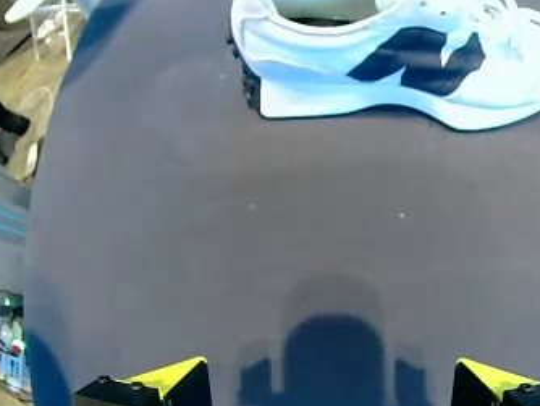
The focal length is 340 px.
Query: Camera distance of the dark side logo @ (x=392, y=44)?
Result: Around 19.0 centimetres.
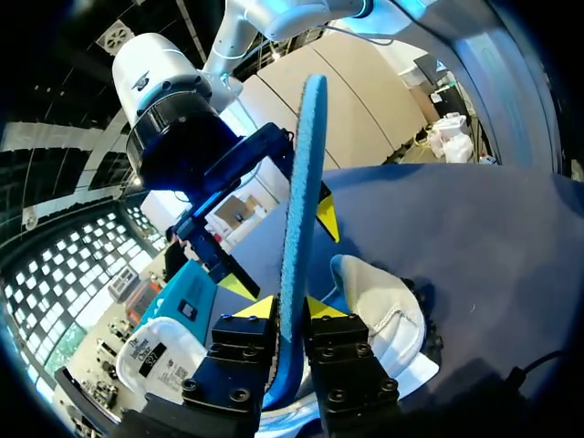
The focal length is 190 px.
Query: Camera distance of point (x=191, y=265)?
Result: Around 59.4 centimetres.
